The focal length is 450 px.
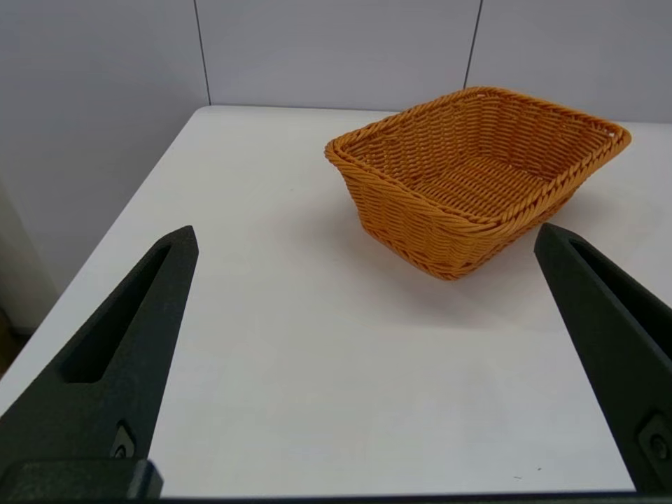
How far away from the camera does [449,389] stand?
12.64 inches

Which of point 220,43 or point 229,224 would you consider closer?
point 229,224

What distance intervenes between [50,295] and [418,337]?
3.290 ft

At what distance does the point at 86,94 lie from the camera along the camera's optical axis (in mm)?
678

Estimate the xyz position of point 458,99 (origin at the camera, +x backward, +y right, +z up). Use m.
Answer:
(-0.526, 0.143, 0.178)

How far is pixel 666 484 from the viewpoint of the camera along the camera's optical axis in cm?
7.2

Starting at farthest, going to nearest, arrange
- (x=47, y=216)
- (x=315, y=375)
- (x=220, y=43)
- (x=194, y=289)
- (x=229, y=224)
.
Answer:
(x=47, y=216)
(x=220, y=43)
(x=229, y=224)
(x=194, y=289)
(x=315, y=375)

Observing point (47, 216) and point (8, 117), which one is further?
point (47, 216)

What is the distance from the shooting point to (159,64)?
0.647 metres

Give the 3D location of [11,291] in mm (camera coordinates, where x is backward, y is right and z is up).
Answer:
(-1039, -749, -92)

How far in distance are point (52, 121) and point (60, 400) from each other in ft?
2.584

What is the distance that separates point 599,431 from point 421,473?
130 millimetres

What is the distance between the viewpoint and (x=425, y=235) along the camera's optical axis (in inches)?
14.87

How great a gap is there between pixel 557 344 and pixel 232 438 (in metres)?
0.257

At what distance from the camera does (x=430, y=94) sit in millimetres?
675

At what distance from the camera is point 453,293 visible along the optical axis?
1.300 ft

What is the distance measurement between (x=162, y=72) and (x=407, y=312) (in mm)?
519

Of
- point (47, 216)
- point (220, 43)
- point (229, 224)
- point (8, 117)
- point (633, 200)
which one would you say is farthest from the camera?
point (47, 216)

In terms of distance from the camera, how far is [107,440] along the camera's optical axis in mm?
69

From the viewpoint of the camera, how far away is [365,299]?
0.385 metres

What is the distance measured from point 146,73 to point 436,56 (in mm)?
417

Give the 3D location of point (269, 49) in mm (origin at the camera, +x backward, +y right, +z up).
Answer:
(-632, -93, 283)

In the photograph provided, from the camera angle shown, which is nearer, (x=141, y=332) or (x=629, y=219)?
(x=141, y=332)
